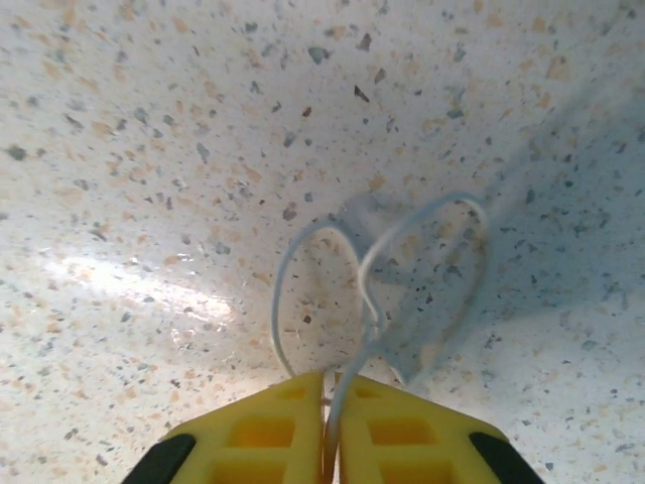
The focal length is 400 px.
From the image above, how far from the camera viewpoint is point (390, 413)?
0.071 meters

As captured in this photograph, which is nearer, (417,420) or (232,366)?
(417,420)

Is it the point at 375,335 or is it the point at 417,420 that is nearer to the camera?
the point at 417,420

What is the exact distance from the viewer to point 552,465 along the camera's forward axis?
0.113m

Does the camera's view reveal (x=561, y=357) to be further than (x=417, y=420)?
Yes

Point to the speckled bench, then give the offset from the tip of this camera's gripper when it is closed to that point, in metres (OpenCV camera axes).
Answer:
(151, 151), offset (-0.040, -0.056, -0.006)

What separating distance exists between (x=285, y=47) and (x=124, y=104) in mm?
37

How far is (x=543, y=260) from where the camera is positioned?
0.311 feet

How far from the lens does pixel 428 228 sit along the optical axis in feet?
0.304

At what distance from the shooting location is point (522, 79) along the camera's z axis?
3.26 inches

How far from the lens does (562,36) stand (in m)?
0.081

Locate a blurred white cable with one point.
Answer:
[368,293]

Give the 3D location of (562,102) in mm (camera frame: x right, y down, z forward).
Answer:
(52, -31, 84)

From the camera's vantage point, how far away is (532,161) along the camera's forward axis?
0.088 meters

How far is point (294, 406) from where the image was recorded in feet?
0.240

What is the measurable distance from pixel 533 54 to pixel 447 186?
0.104 ft

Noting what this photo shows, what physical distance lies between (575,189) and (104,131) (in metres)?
0.107

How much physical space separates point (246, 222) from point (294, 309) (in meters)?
0.025

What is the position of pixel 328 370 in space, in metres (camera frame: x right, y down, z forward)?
(0.001, 0.033, 0.104)
